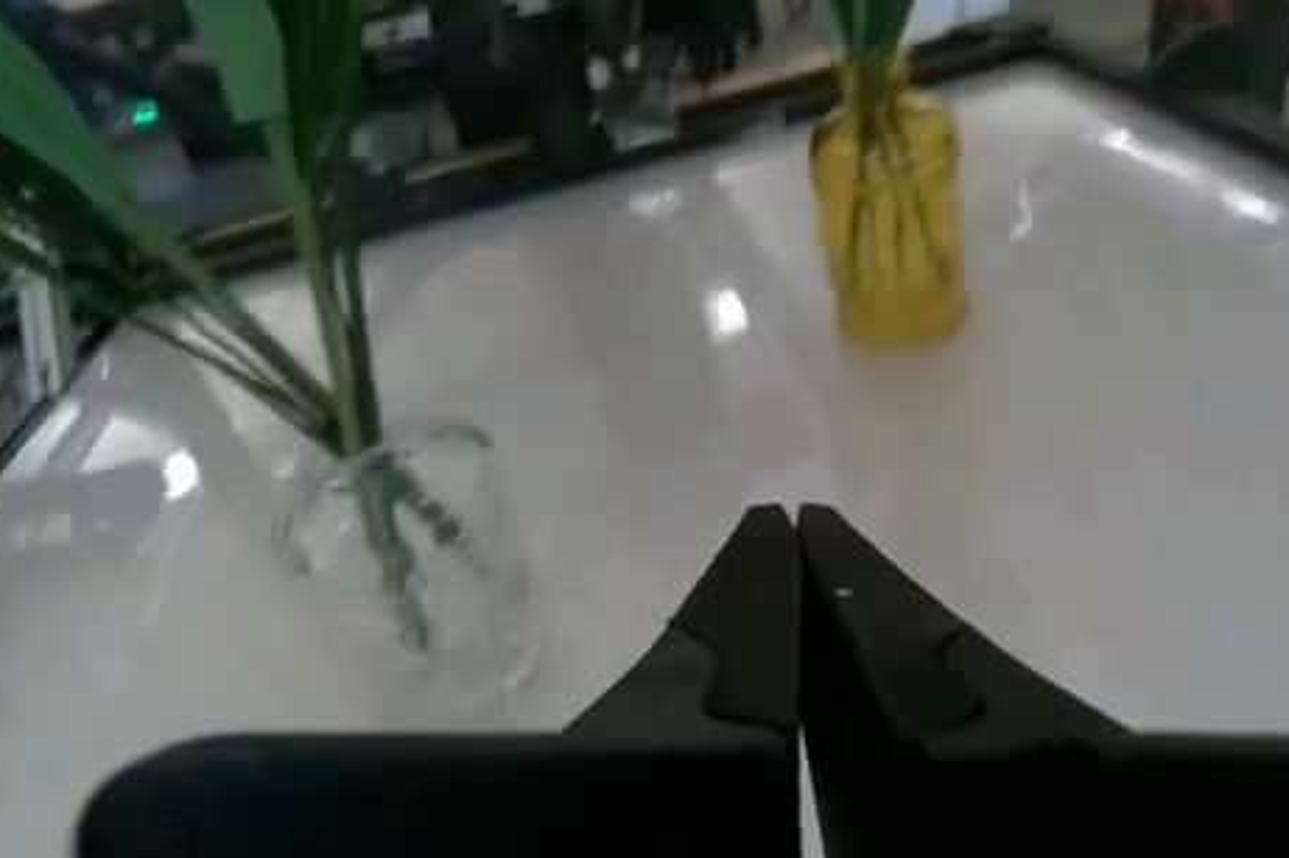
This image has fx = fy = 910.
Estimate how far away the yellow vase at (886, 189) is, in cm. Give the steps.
Physical size ≈ 12.5 cm
Edges: (879, 63), (895, 348)
Apparent size = sqrt((895 - 879)^2 + (348 - 63)^2) = 285 px
Distance = focal length * physical size / apparent size = 910 * 12.5 / 285 = 39.9 cm
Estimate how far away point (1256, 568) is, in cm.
27.8
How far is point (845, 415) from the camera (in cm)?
38.4
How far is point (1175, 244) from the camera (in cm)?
44.3
